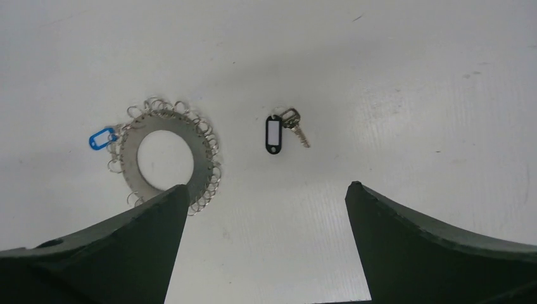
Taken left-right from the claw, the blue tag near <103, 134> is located 233mm left.
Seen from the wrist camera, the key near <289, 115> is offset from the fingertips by 26mm right.
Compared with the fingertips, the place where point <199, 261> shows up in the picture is lower.
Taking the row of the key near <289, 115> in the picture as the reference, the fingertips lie below it.
